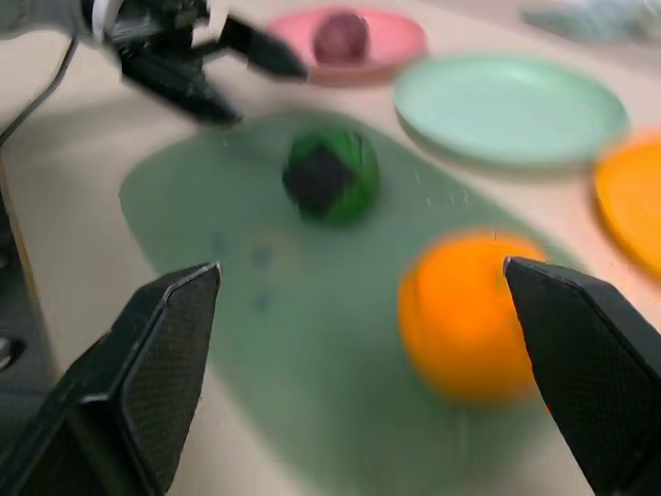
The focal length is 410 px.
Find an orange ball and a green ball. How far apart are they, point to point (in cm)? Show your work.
Orange ball: at (460, 328), depth ≈ 15.5 cm
Green ball: at (332, 181), depth ≈ 23.5 cm
Offset in the image plane ≈ 8.4 cm
Depth offset = 23.5 − 15.5 = 8.0 cm
Total distance = √(offset in the image plane² + depth offset²) = √(8.4² + 8.0²) = 11.6 cm
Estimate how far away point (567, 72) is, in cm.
38.0
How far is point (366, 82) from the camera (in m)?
0.422
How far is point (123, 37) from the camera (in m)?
0.253
